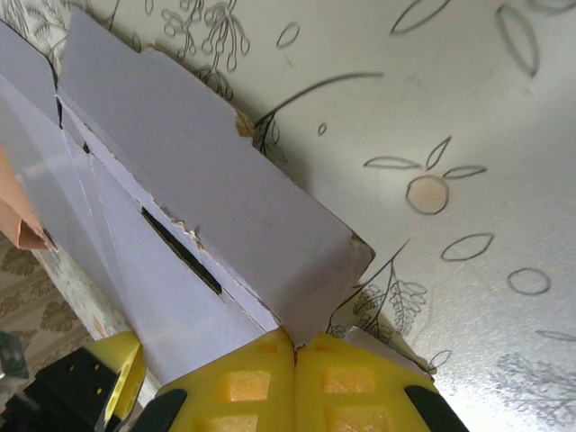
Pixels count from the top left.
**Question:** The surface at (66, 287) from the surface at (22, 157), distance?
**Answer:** approximately 349 millimeters

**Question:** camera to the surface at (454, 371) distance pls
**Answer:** approximately 82 millimeters

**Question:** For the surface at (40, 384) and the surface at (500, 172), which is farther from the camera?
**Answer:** the surface at (40, 384)

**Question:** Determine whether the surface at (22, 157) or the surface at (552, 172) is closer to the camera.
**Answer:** the surface at (552, 172)

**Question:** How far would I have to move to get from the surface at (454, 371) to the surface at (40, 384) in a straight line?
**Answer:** approximately 294 millimeters

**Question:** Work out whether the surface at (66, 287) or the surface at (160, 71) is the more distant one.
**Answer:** the surface at (66, 287)

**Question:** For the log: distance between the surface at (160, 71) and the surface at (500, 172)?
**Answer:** approximately 89 millimeters

